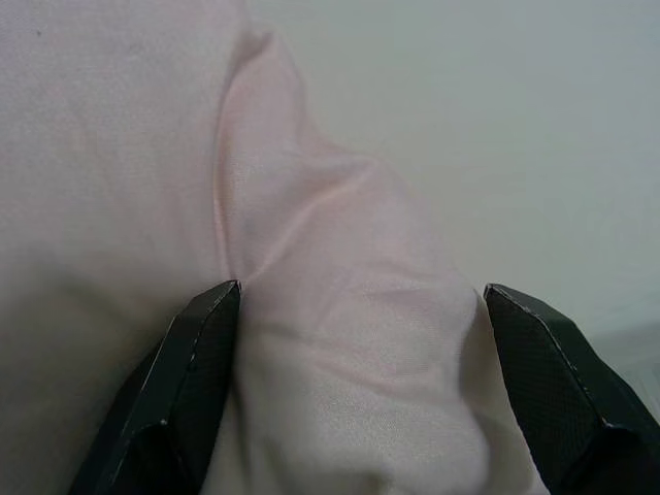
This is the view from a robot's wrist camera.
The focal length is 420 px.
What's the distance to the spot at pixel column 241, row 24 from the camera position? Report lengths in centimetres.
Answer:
About 11.5 cm.
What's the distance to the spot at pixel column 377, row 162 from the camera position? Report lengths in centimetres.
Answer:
About 12.9 cm.
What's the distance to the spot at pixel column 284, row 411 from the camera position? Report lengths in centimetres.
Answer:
About 8.8 cm.
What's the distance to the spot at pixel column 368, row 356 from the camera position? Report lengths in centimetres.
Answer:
About 9.5 cm.
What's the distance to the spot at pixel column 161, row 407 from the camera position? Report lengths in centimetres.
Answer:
About 6.5 cm.
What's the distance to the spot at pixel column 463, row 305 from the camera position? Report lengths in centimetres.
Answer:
About 10.8 cm.
